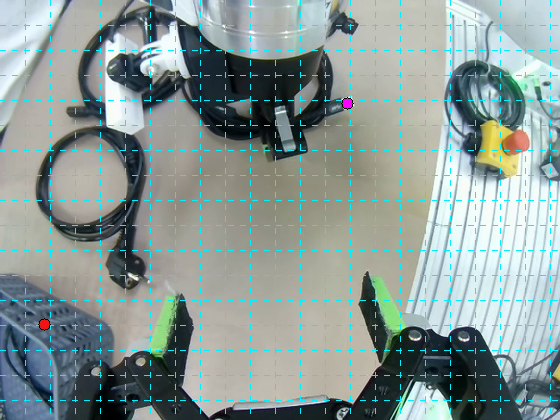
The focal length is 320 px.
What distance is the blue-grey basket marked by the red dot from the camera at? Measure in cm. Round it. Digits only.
23
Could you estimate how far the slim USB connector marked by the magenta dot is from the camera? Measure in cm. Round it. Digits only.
32
